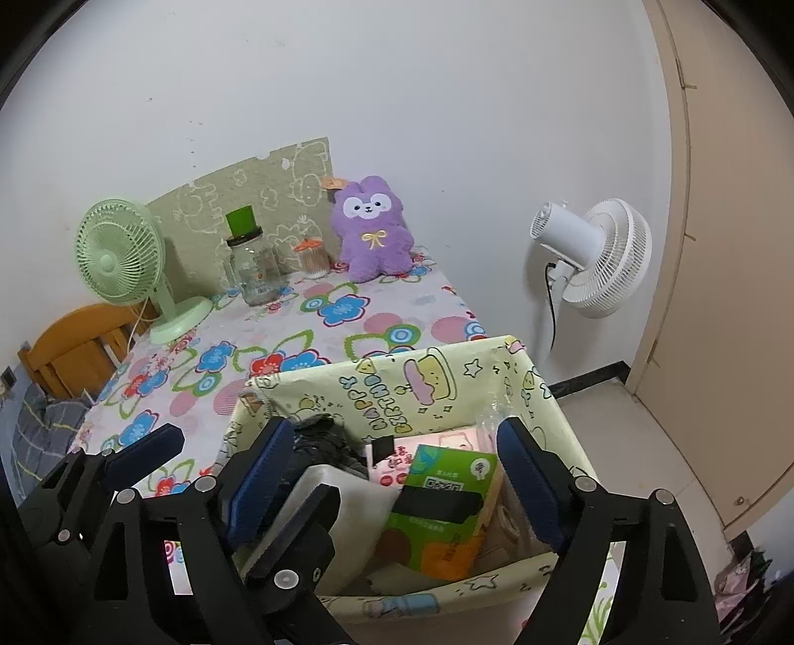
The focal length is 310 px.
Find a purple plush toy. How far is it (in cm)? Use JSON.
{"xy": [367, 223], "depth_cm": 52.0}
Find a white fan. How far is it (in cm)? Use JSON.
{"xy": [602, 249], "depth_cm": 51.2}
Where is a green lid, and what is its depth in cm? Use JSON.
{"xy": [241, 220], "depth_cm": 46.5}
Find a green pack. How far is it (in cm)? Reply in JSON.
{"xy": [442, 549], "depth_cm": 12.0}
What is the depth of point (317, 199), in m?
0.587
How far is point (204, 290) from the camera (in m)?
0.643
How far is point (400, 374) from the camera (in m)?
0.204
